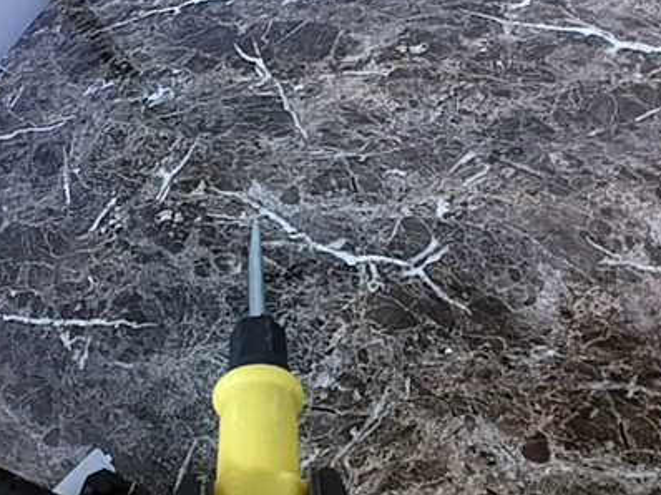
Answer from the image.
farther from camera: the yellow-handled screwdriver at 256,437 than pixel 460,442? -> No
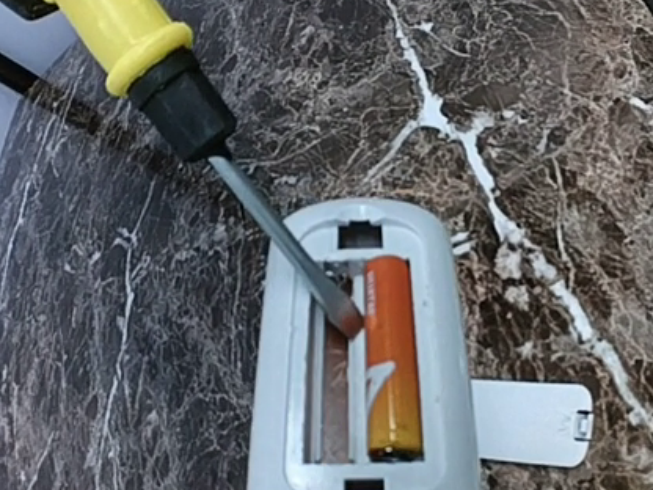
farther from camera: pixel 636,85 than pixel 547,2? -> No
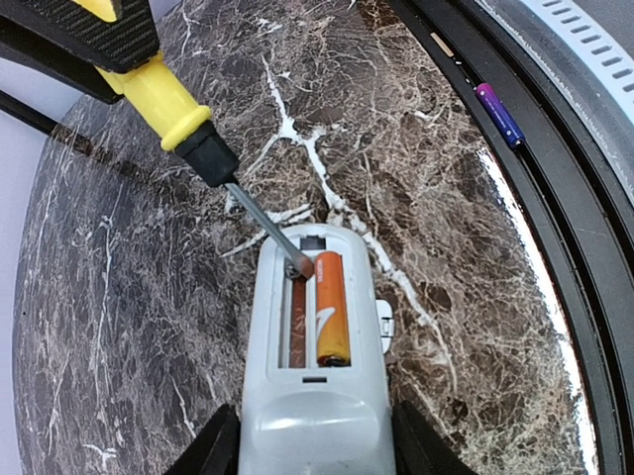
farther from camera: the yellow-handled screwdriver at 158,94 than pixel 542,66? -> No
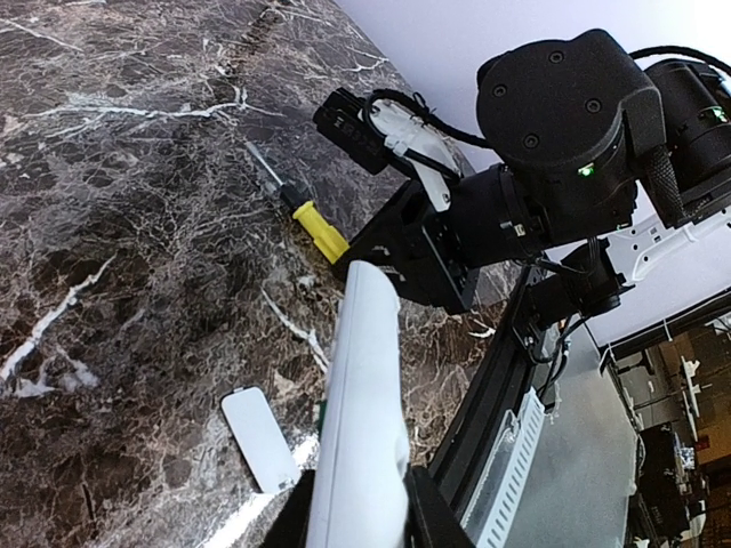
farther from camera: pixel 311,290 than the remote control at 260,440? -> Yes
